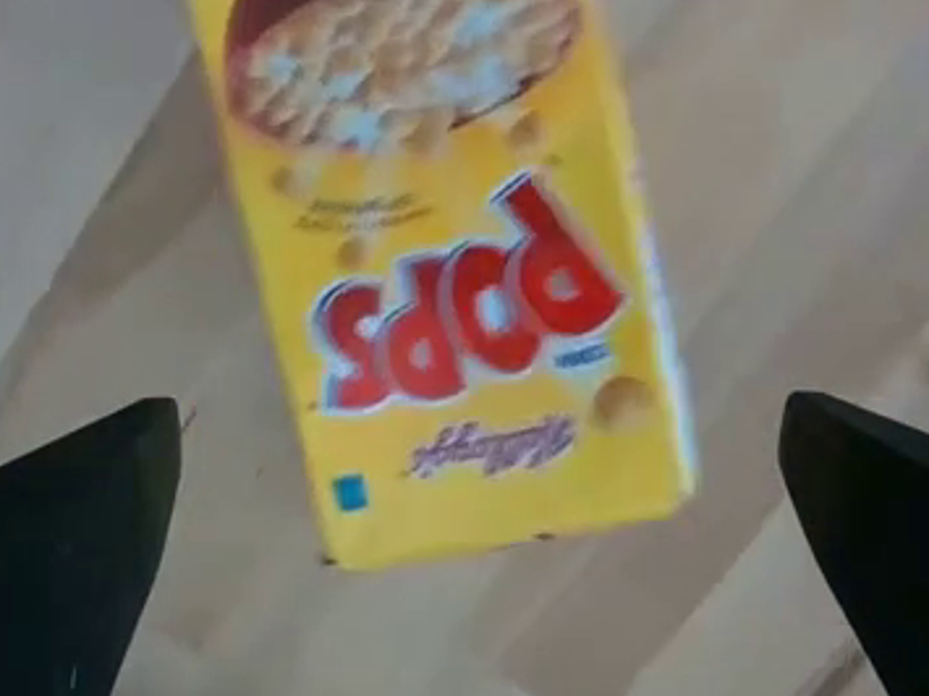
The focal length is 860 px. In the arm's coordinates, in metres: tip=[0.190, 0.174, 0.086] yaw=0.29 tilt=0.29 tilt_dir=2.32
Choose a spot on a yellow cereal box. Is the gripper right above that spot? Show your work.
Yellow cereal box: at (454, 302)
Where the gripper would land: (515, 365)
Error right in the image ≈ -0.012 m
Error up in the image ≈ 0.013 m
Image right, in the arm's axes = (cos(yaw), sin(yaw)) = (cos(0.29), sin(0.29)) = (0.958, 0.286)
Image up, in the arm's axes = (-sin(yaw), cos(yaw)) = (-0.286, 0.958)
Move = error right · image right + error up · image up = -0.012 · (0.958, 0.286) + 0.013 · (-0.286, 0.958) = (-0.015, 0.009) m
Target = tip + move = (0.190, 0.174) + (-0.015, 0.009) = (0.175, 0.183) m
Distance to move = √((-0.015)² + 0.009²) = 0.017 m
Lined up (within 0.02 m)? 0.017 < 0.02, so yes
